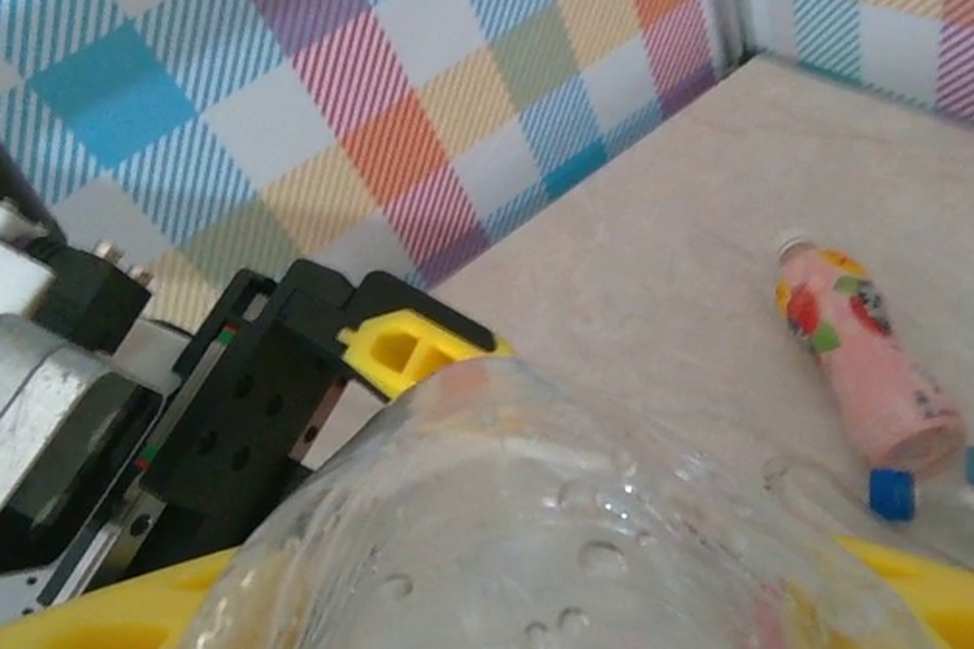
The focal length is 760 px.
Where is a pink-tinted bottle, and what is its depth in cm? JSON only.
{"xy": [905, 422], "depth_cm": 45.0}
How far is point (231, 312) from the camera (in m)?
0.202
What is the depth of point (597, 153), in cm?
88.7
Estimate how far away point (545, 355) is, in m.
0.658
